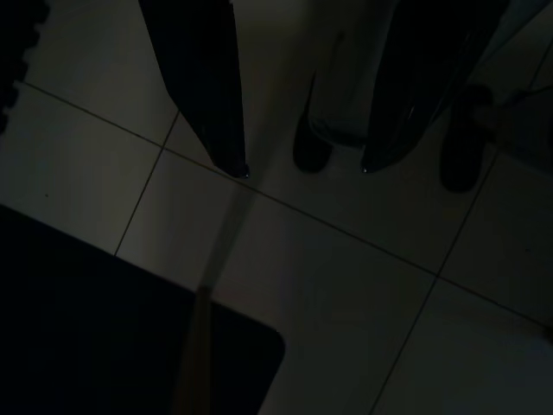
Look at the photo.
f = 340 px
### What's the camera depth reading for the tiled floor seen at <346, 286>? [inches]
It's about 26.7 in away.

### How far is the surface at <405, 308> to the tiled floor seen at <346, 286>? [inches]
Estimated: 4.9 in.

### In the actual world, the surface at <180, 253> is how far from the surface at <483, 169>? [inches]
Approximately 24.1 in.

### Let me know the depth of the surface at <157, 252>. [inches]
The depth is 27.1 in.

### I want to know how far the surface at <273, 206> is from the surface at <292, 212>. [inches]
It comes to 1.5 in.

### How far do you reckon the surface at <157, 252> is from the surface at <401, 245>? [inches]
That's roughly 19.0 in.

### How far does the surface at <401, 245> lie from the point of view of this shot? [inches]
Maybe 26.4 in.

